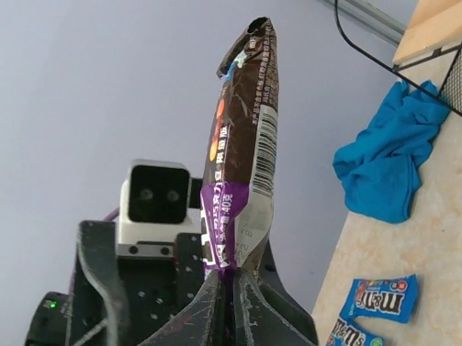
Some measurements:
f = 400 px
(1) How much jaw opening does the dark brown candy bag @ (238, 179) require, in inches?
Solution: 0.9 inches.
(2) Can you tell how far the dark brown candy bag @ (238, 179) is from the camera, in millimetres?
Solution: 137 millimetres.
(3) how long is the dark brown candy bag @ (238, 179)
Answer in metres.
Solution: 0.086 metres.
